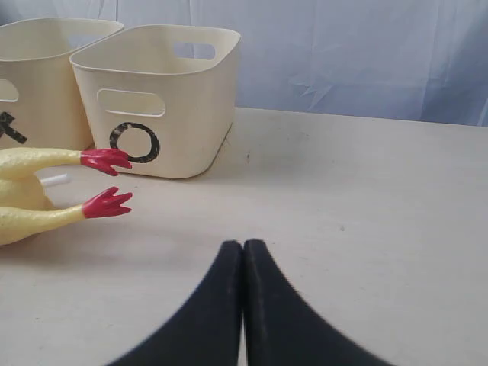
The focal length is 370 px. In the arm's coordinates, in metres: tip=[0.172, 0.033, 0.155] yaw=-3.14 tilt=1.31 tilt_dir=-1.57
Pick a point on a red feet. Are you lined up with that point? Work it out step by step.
Red feet: pixel (107, 201)
Going straight down, the gripper lands: below the picture
Offset right in the picture ≈ -0.115 m
Offset up in the picture ≈ 0.174 m
Picture right, in the arm's axes = (cos(yaw), sin(yaw)) = (cos(-3.14), sin(-3.14)) = (-1.000, -0.002)
Picture up, in the arm's axes = (-sin(yaw), cos(yaw)) = (0.002, -1.000)
Move = offset right × picture right + offset up × picture up = -0.115 × (-1.000, -0.002) + 0.174 × (0.002, -1.000) = (0.115, -0.174) m
New position = tip + move = (0.172, 0.033) + (0.115, -0.174) = (0.287, -0.141) m
Length of the move = √(0.115² + (-0.174)²) = 0.209 m
Lined up (within 0.02 m)? 0.209 ≥ 0.02, so no
